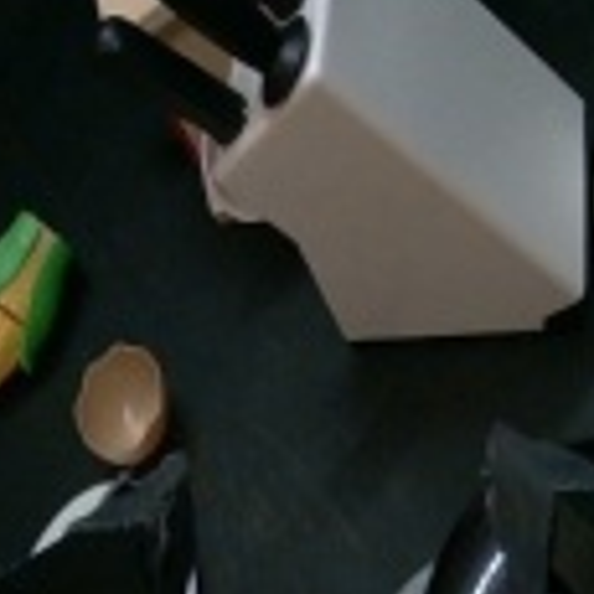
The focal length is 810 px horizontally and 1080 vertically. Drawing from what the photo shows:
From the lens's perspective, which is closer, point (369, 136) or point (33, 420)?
point (369, 136)

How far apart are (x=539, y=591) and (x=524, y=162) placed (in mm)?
224

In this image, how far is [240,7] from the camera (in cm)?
26.7

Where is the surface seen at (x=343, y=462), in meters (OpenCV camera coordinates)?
(0.021, 0.057, 0.365)

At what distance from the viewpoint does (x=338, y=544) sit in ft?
1.151

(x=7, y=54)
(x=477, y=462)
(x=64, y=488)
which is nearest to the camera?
(x=477, y=462)

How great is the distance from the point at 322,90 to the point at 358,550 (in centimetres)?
15.3

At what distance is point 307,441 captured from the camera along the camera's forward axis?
0.376 metres

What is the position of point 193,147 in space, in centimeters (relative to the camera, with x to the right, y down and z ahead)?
(-5.8, -6.2, 46.2)

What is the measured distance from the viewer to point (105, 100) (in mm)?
530

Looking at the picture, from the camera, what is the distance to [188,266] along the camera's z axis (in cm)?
44.8

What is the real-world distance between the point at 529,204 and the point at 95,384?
215 mm

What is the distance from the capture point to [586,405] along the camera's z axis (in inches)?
13.05

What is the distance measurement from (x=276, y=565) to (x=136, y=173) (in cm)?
21.6

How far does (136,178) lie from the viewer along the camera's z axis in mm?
491

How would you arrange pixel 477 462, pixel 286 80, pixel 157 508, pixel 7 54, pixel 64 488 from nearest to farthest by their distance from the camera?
pixel 157 508 < pixel 286 80 < pixel 477 462 < pixel 64 488 < pixel 7 54

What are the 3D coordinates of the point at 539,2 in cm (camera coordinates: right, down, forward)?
(12.4, -11.2, 42.5)

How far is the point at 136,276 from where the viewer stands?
45.9 centimetres

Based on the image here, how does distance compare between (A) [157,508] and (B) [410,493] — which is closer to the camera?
(A) [157,508]

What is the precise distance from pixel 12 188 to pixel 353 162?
312mm

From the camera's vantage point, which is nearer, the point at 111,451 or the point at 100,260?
the point at 111,451

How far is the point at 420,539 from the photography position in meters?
0.337

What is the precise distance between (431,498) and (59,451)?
206 millimetres
